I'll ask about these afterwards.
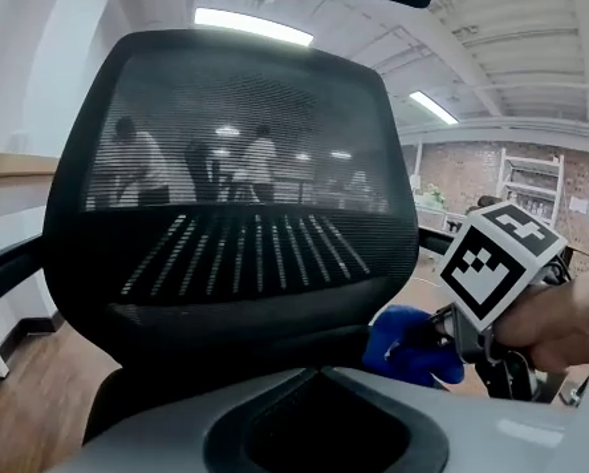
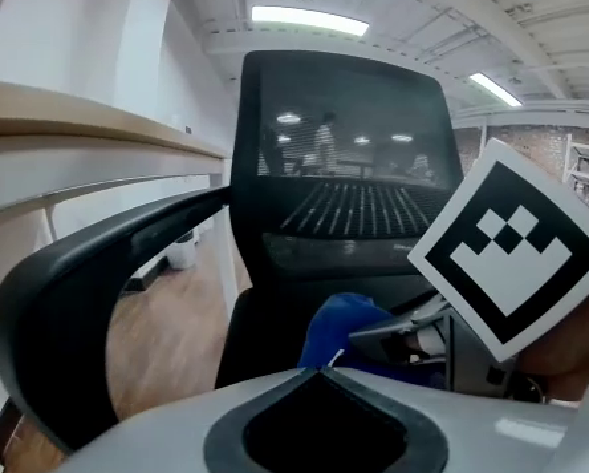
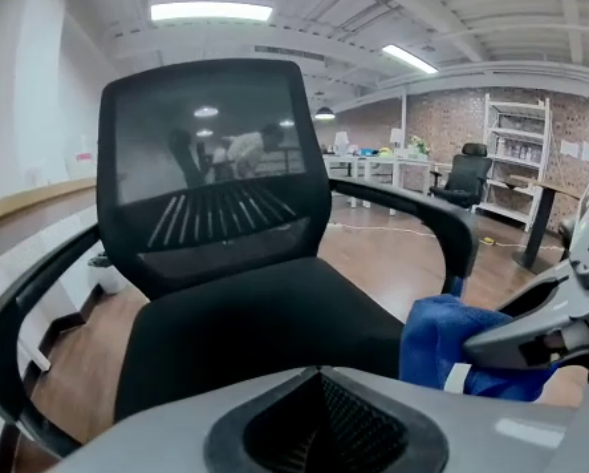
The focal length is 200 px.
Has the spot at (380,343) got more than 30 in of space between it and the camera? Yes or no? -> no
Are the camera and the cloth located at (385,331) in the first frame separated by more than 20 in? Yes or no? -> no
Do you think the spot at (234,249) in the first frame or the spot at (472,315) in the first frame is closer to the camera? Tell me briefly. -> The spot at (472,315) in the first frame, it seems.
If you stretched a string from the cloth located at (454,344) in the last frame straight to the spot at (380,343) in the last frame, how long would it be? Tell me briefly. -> It's about 6.8 in.
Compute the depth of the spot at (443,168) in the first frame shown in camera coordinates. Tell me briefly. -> Depth: 154.5 in.
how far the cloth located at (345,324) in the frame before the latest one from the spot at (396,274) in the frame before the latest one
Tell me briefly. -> Estimated: 13.5 in.
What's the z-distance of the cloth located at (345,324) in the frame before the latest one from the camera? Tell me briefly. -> Roughly 6.9 in.
